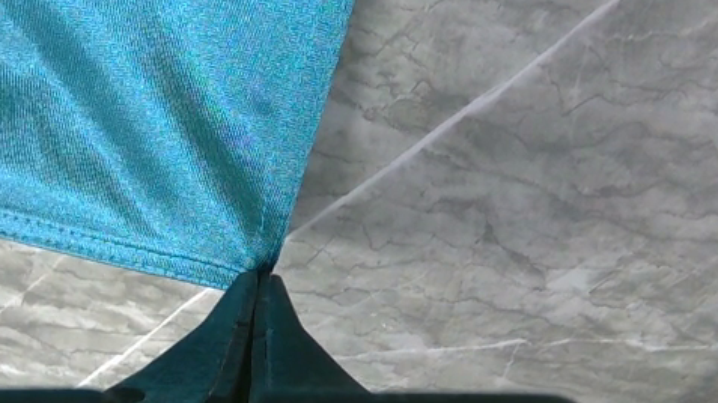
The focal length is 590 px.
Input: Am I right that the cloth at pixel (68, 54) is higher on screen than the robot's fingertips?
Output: Yes.
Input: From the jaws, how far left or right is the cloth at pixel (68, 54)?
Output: Should be 1.8 in to the left.
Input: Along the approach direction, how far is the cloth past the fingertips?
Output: About 1.5 in.
